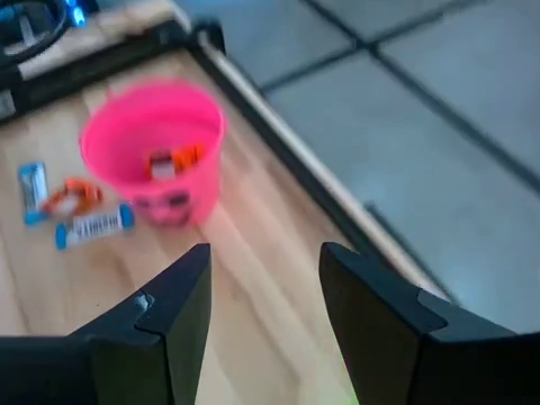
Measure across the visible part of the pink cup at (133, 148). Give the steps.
Real size ≈ 14.2 cm
Edges: (80, 143), (218, 157)
Size in the image = √((218 − 80)² + (157 − 143)²) = 139 px
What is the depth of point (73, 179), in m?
0.455
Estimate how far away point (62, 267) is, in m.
0.424
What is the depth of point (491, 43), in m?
1.830
